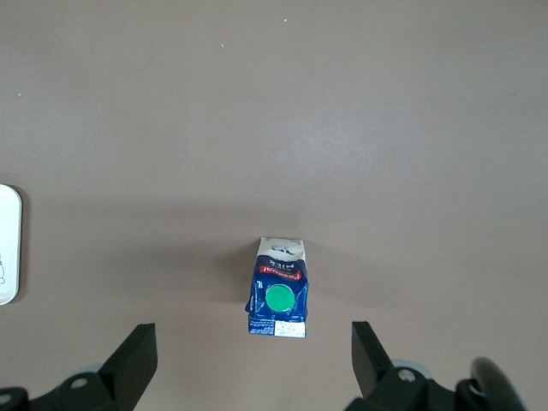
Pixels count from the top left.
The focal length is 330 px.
straight-line distance the spot at 333,217 to the spot at 360,237 (centimetres): 6
the spot at 315,271 z distance from camera (centimetres): 60
the spot at 263,321–the spot at 501,14 distance (centimetres): 63
